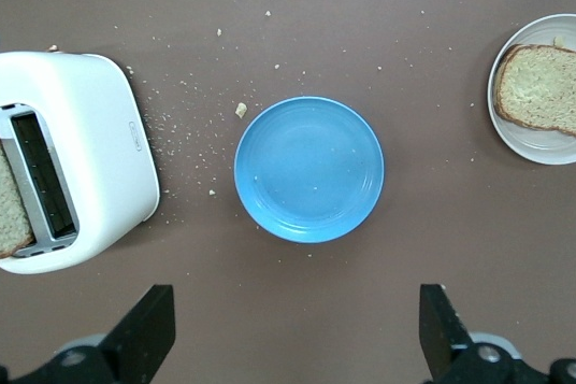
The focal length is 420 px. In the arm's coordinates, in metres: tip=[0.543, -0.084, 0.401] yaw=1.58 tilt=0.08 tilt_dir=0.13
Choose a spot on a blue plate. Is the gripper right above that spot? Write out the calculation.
Blue plate: pixel (307, 155)
Going straight down, the gripper lands at: (314, 133)
Offset right in the picture ≈ -0.009 m
Offset up in the picture ≈ -0.029 m
Picture right, in the arm's axes = (cos(yaw), sin(yaw)) = (cos(1.58), sin(1.58)) = (-0.009, 1.000)
Picture up, in the arm's axes = (-sin(yaw), cos(yaw)) = (-1.000, -0.009)
Move = offset right * picture right + offset up * picture up = -0.009 * (-0.009, 1.000) + (-0.029) * (-1.000, -0.009) = (0.029, -0.009) m
Goal = tip + move = (0.543, -0.084) + (0.029, -0.009) = (0.572, -0.093) m
Length of the move = sqrt(0.029^2 + (-0.009)^2) = 0.030 m
Lined up (within 0.02 m)? 0.030 >= 0.02, so no
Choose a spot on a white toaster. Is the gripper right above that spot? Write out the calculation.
White toaster: pixel (61, 112)
Going straight down, the gripper lands at: (314, 133)
Offset right in the picture ≈ -0.241 m
Offset up in the picture ≈ 0.050 m
Picture right, in the arm's axes = (cos(yaw), sin(yaw)) = (cos(1.58), sin(1.58)) = (-0.009, 1.000)
Picture up, in the arm's axes = (-sin(yaw), cos(yaw)) = (-1.000, -0.009)
Move = offset right * picture right + offset up * picture up = -0.241 * (-0.009, 1.000) + 0.050 * (-1.000, -0.009) = (-0.048, -0.241) m
Goal = tip + move = (0.543, -0.084) + (-0.048, -0.241) = (0.495, -0.325) m
Length of the move = sqrt((-0.048)^2 + (-0.241)^2) = 0.246 m
Lined up (within 0.02 m)? 0.246 >= 0.02, so no
